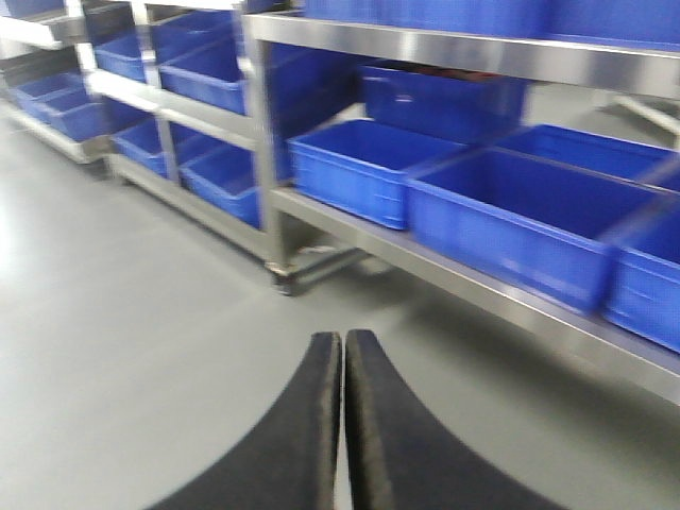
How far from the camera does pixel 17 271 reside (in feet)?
6.453

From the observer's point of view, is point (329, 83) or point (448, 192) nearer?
point (448, 192)

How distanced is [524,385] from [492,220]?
54.1 cm

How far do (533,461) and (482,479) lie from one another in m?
1.267

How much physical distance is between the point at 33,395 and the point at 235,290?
25.80 inches

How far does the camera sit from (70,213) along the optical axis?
2.404 m

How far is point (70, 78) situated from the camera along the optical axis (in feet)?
10.191

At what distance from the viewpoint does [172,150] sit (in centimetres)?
208.5

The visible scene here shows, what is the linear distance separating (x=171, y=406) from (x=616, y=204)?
117.6cm

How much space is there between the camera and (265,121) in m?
1.503

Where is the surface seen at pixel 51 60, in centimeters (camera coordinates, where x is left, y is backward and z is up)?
(172.0, -317.8, 106.8)

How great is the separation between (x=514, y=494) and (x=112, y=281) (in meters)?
2.009

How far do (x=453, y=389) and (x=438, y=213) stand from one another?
0.491 m

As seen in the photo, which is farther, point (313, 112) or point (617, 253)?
point (313, 112)

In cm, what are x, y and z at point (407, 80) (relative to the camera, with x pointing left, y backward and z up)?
(-20.5, -156.9, 47.0)

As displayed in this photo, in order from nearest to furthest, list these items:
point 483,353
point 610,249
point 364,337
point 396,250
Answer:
1. point 364,337
2. point 610,249
3. point 396,250
4. point 483,353

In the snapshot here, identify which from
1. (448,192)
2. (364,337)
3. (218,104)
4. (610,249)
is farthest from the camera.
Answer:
(218,104)

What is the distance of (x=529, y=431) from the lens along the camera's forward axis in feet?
4.079

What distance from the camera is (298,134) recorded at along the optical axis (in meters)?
1.633

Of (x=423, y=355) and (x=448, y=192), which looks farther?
(x=423, y=355)

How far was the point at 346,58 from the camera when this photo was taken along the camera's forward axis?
176.5cm

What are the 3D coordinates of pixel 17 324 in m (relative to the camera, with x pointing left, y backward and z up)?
(1.015, -1.677, -0.275)

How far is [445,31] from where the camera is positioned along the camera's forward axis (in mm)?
978
